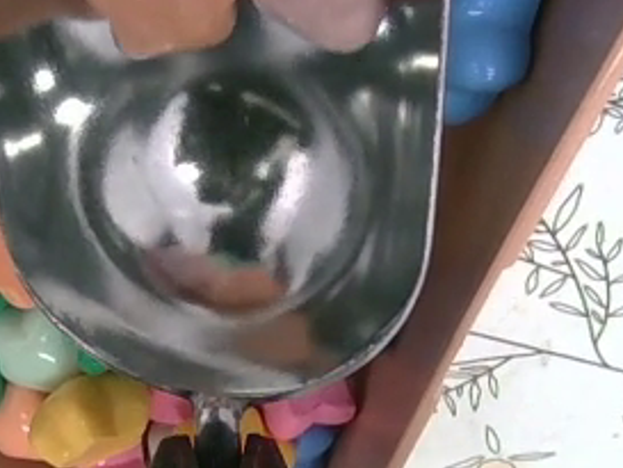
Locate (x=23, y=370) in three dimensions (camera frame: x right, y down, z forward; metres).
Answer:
(-0.054, 0.025, 0.162)

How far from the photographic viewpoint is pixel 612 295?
0.175 metres

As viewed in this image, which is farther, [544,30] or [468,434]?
[468,434]

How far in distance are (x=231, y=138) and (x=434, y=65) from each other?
0.028 meters

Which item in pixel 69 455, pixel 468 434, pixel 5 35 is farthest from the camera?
pixel 468 434

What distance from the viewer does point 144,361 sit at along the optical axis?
12.2 centimetres

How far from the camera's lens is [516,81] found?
124mm

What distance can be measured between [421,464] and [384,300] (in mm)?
94

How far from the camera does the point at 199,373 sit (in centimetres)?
12.3

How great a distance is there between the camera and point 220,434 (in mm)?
126

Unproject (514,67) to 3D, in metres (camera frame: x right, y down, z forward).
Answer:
(0.026, -0.021, 0.122)

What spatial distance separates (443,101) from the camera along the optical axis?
0.121 metres

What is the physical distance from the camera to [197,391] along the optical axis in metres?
0.123

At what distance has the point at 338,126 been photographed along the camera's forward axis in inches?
4.78

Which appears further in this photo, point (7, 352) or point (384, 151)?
point (7, 352)

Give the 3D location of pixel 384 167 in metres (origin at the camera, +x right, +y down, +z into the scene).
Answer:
(0.009, -0.009, 0.123)

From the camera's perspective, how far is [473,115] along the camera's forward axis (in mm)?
132

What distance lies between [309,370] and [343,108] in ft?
0.118

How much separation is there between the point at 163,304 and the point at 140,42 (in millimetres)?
35

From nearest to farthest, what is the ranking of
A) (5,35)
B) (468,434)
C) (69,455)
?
(5,35) → (69,455) → (468,434)

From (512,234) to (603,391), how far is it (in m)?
0.089

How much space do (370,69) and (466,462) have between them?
0.116 metres

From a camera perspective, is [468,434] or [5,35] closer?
[5,35]
